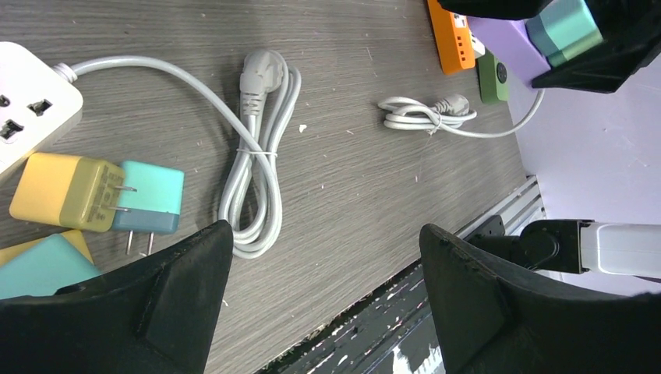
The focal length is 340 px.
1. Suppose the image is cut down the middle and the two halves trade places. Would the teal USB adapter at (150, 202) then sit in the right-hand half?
Yes
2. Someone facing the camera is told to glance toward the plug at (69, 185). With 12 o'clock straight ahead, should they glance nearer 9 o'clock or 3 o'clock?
3 o'clock
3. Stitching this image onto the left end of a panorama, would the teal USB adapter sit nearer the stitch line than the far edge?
No
